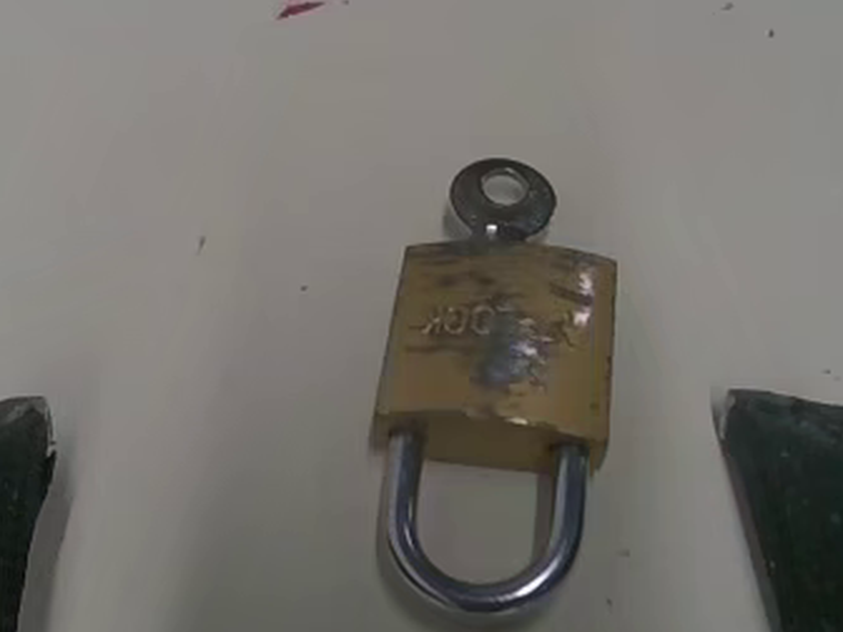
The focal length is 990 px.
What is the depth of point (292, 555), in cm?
10.2
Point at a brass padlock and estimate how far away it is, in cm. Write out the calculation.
Position in the image: (500, 342)
Edge pixels: (385, 368), (607, 409)
Size in the image = sqrt((607 - 385)^2 + (409 - 368)^2) = 226 px
True size: about 2.2 cm
Distance from the camera = focal length * true size / size in the image = 990 * 2.2 / 226 = 9.6 cm
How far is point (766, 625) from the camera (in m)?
0.092
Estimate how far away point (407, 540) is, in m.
0.096
